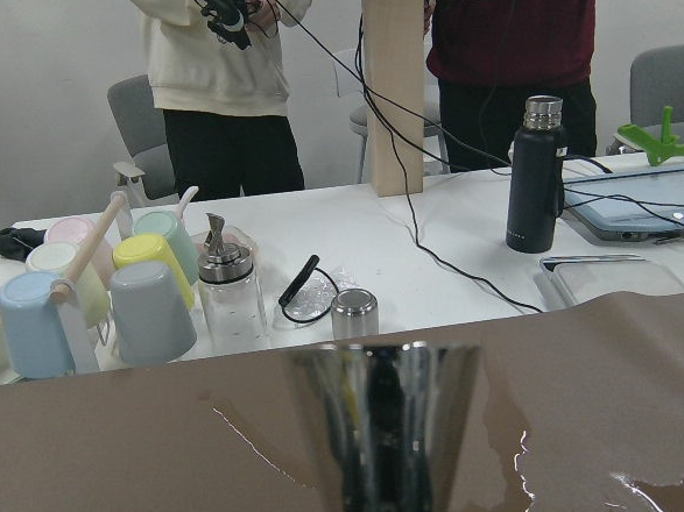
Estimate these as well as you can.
| pixel (352, 403) depth estimate (cm) | 14.2 |
| pixel (140, 482) distance from viewpoint (cm) | 36.3 |
| pixel (272, 296) observed depth (cm) | 76.9 |
| distance camera to pixel (643, 111) (cm) | 181.5 |
| pixel (224, 165) depth value (cm) | 154.5 |
